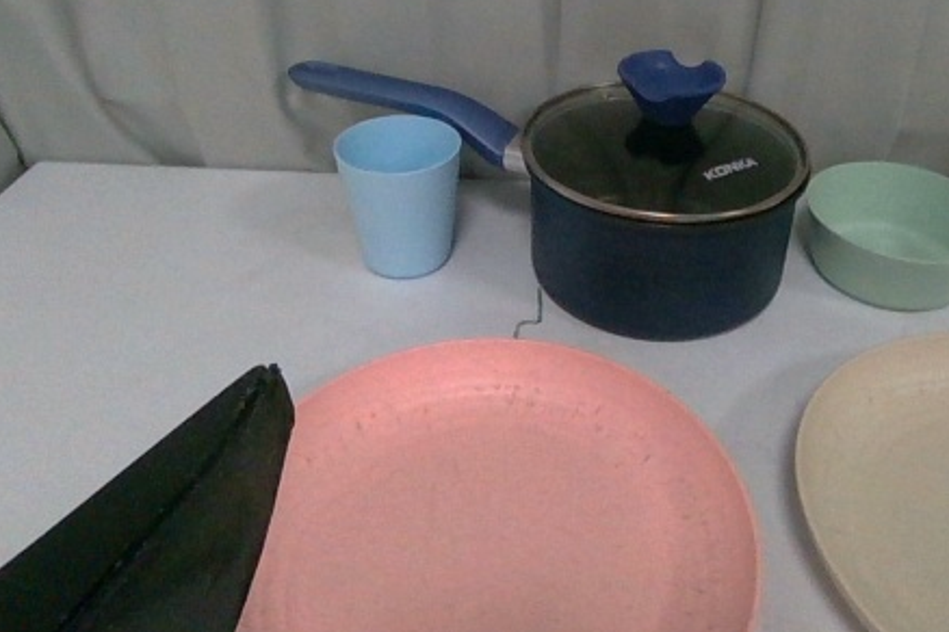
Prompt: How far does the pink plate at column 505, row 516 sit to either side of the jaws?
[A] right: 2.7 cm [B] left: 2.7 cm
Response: B

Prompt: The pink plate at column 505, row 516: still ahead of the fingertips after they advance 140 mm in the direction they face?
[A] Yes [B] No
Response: A

